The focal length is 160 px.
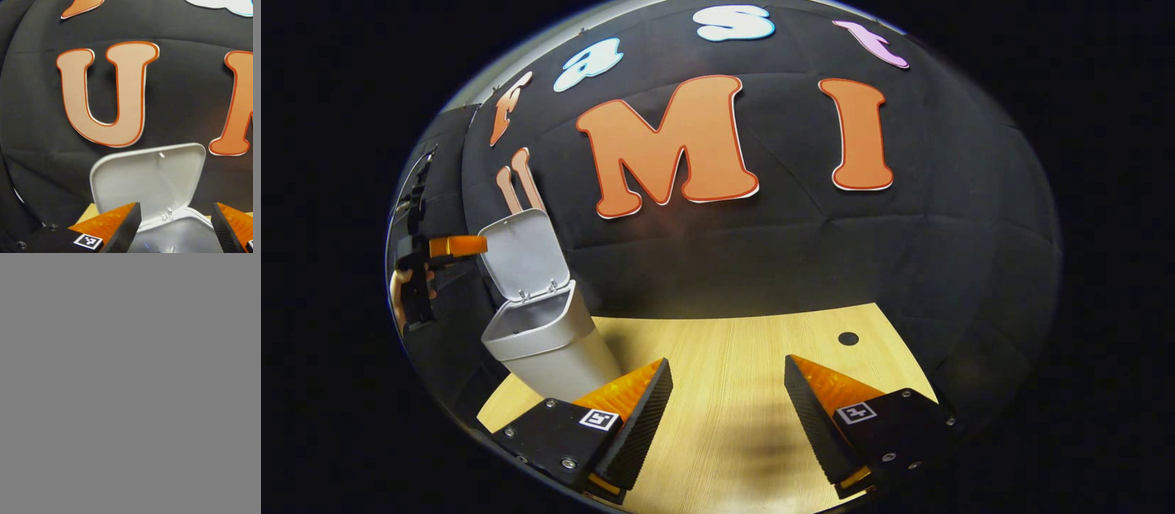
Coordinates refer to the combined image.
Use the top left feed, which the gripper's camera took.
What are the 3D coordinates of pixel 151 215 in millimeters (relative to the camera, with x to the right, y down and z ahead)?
(40, 221, 297)

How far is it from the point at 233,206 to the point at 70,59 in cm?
82.6

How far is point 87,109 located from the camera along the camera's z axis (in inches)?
17.99

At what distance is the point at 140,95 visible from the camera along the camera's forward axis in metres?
0.390

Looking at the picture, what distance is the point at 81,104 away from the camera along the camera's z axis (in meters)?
0.460

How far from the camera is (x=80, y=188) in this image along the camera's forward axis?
60.1cm

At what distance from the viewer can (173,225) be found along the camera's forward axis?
320 millimetres

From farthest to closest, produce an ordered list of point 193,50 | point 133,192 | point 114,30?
point 114,30 → point 193,50 → point 133,192

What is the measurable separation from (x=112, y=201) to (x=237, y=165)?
1.238 ft

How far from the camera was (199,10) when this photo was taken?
0.293 m

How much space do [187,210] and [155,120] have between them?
27.0 cm

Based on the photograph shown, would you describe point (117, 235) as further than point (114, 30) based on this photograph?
No

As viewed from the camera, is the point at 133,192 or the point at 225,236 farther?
the point at 133,192

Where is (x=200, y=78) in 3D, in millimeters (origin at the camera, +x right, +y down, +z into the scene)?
(172, -136, 341)

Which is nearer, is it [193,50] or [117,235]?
[117,235]

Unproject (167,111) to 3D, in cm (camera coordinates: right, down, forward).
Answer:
(10.1, -4.2, 38.9)

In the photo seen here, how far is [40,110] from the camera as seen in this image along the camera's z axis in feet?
1.631

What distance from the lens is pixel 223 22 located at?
282mm

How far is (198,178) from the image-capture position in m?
0.304

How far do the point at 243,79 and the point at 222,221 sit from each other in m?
0.376

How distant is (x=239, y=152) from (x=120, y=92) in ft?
1.239

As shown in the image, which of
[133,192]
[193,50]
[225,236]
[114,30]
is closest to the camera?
[225,236]

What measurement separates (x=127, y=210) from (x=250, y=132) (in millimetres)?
397
